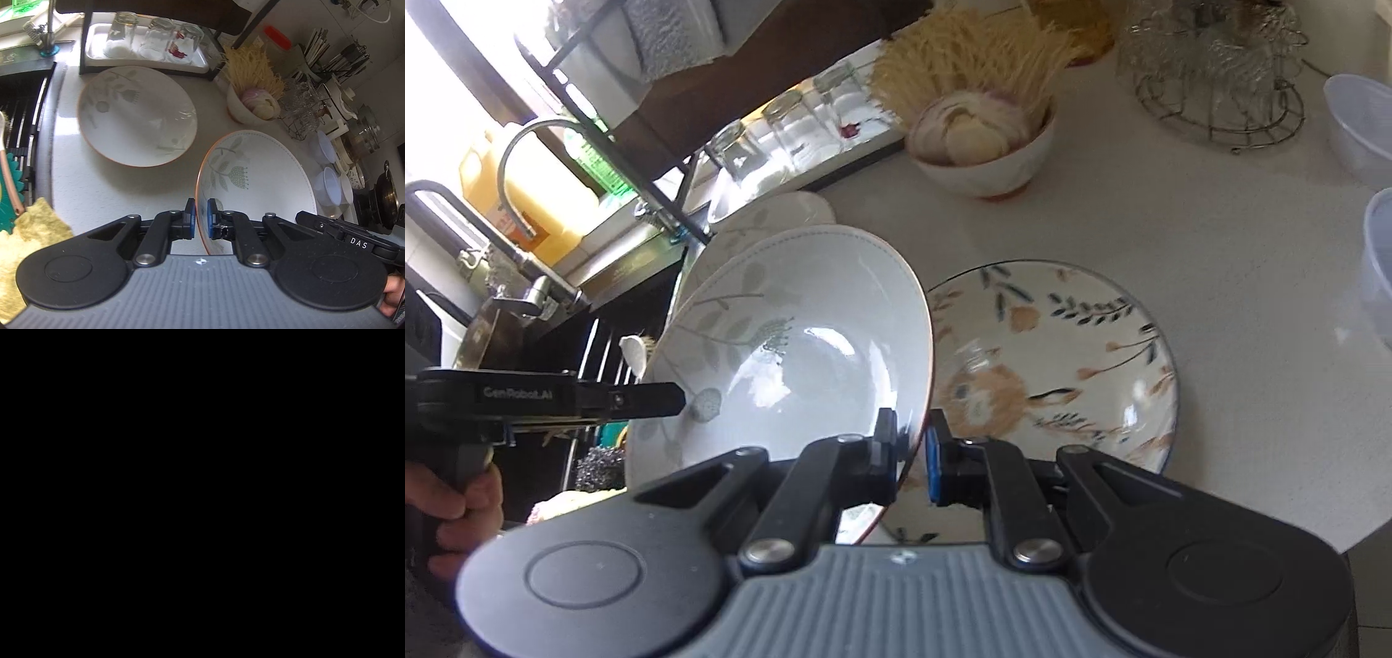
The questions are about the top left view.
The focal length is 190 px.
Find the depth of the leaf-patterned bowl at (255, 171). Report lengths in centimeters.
I'd estimate 22.3 cm.
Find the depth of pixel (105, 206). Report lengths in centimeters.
I'd estimate 21.3 cm.
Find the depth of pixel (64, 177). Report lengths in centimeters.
I'd estimate 19.8 cm.
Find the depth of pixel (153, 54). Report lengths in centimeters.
I'd estimate 34.8 cm.
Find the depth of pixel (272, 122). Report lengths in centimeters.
I'd estimate 48.2 cm.
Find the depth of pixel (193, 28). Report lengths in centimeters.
I'd estimate 33.4 cm.
